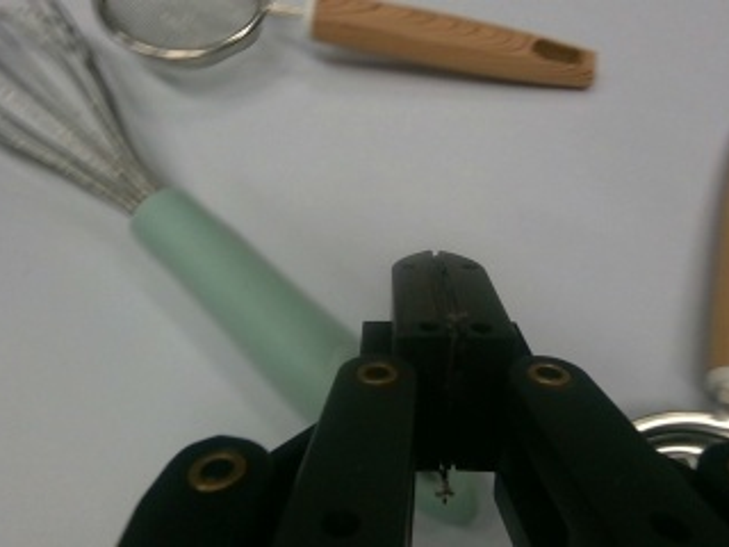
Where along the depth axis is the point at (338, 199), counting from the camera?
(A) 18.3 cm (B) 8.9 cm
A

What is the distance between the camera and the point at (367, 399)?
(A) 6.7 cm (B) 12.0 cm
A

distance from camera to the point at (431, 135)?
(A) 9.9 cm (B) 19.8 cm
B

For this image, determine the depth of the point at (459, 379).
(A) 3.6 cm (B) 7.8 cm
B

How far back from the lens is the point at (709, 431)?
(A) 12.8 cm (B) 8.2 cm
A

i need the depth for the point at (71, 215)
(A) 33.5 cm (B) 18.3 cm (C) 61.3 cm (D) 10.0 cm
B

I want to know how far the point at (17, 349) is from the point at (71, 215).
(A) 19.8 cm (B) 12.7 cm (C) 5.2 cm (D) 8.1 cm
C

